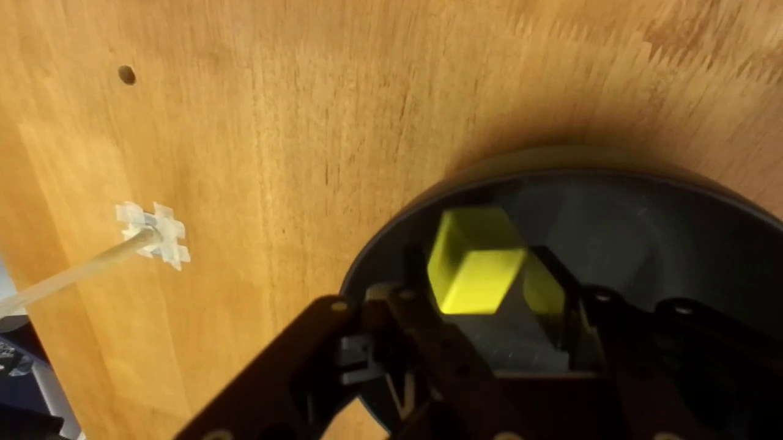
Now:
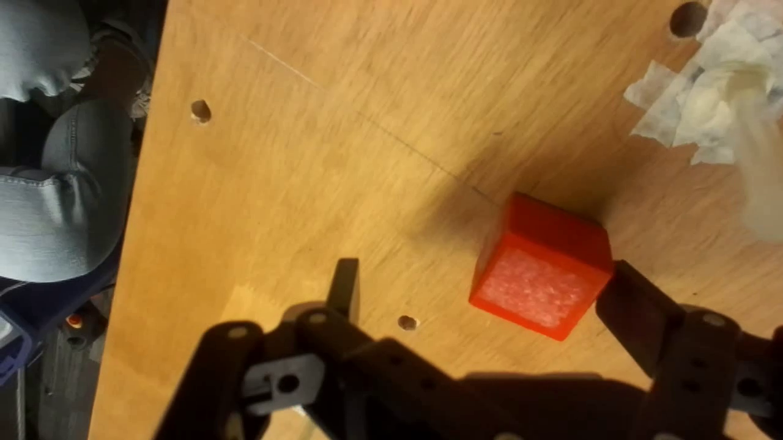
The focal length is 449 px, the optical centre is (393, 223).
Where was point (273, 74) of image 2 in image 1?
out of view
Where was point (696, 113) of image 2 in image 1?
out of view
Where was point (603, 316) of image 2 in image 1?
on the gripper
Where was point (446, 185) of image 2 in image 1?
out of view
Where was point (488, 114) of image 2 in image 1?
out of view
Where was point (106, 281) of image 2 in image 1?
hidden
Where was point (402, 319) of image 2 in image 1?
[120, 72]
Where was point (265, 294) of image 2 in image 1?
[39, 121]
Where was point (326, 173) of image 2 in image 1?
out of view
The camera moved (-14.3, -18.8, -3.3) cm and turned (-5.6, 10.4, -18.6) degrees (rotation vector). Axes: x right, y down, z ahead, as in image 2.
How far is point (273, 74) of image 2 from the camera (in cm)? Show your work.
In image 1: out of view, so can't triangulate
Estimated depth ≈ 17.2 cm
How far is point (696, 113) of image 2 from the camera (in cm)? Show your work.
In image 1: out of view, so can't triangulate
Estimated depth ≈ 13.7 cm
